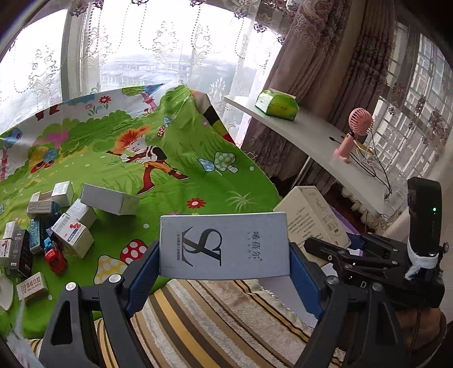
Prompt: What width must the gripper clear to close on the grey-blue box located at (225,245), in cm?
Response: Around 4.0 centimetres, I'd say.

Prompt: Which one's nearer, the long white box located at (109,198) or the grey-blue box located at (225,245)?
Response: Going with the grey-blue box.

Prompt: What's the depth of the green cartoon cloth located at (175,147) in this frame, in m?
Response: 0.397 metres.

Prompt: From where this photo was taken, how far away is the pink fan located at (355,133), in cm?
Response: Depth: 40.3 centimetres.

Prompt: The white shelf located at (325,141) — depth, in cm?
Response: Around 53.2 centimetres.

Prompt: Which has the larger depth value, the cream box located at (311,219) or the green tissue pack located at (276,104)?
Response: The green tissue pack, by depth.

